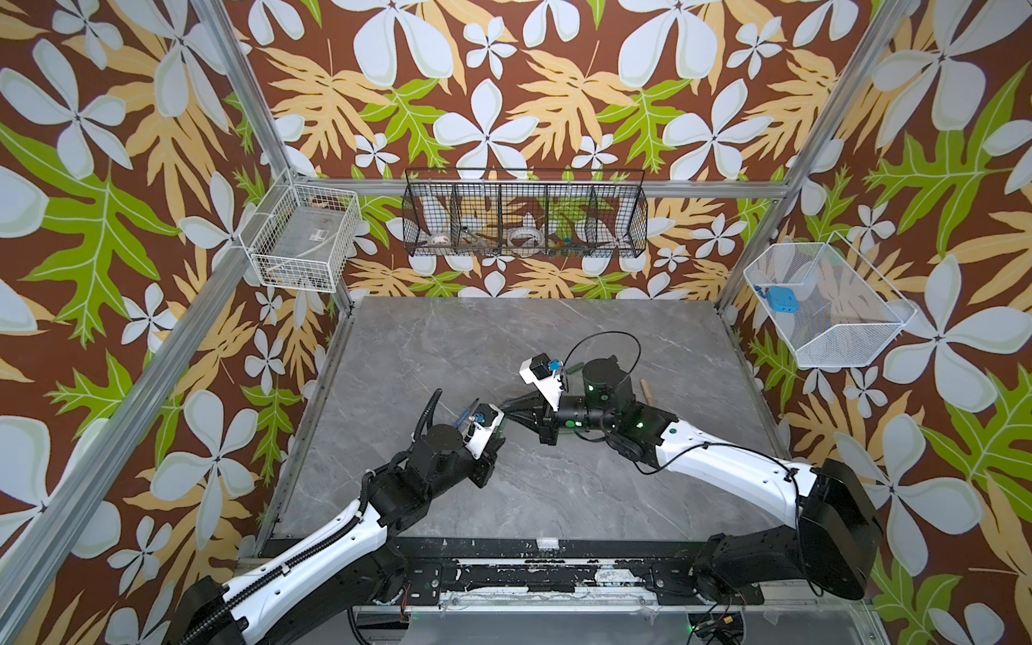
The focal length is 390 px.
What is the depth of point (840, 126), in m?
0.825
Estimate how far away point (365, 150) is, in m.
0.891
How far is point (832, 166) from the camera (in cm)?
84.1
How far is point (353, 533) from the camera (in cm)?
51.4
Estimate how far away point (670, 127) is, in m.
0.856
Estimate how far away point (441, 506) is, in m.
0.857
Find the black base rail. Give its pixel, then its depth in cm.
(504, 572), 77.0 cm
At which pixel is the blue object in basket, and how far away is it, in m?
(782, 299), 0.874 m
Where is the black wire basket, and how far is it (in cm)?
(473, 212), 101.5 cm
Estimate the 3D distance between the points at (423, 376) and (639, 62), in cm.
85.4
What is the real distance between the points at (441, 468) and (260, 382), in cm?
52.1
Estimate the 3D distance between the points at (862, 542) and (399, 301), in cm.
117.3
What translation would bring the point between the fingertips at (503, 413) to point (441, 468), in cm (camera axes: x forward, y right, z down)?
-11.9, -9.2, 6.2
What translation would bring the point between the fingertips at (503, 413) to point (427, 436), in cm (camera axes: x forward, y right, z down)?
-12.6, -11.1, 1.2
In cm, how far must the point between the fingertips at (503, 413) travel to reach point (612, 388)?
22.2
